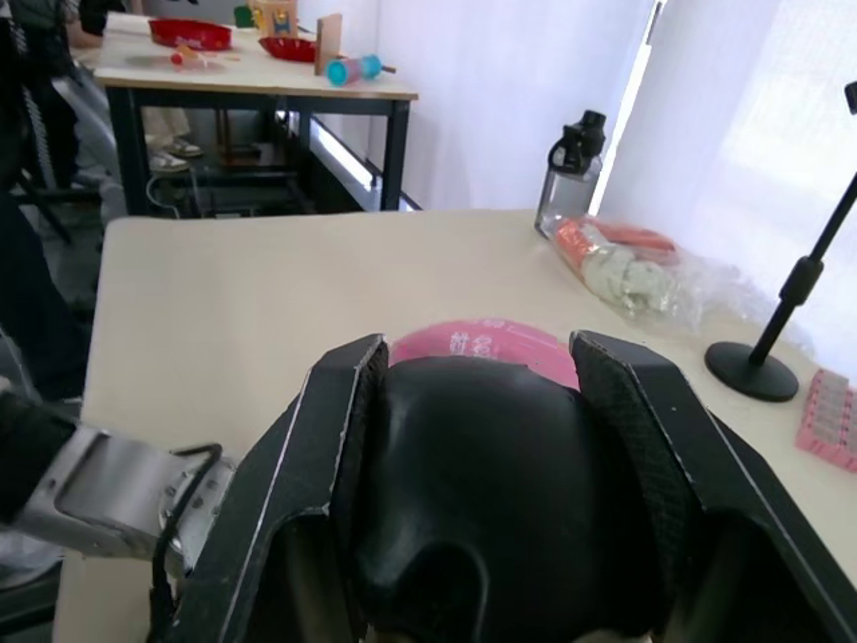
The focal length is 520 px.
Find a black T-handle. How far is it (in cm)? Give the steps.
Location: (497, 496)
Opposite edges: (363, 500), (642, 500)
Apparent size = 642 − 363 = 279 px
Physical size ≈ 3.6 cm
Distance from the camera = focal length × physical size ÷ apparent size = 520 × 3.6 ÷ 279 = 6.7 cm
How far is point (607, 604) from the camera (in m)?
0.060
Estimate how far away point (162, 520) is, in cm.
27.4
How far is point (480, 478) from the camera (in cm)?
6.5
